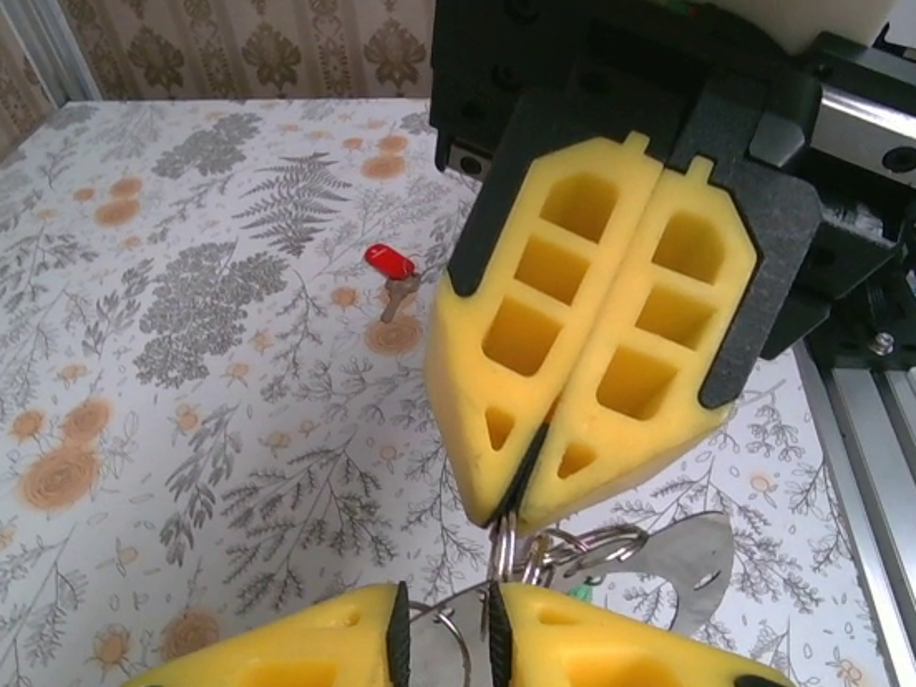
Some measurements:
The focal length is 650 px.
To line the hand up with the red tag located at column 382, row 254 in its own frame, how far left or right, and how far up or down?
left by 44 mm / down by 59 mm
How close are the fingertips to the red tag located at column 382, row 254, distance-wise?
416 mm
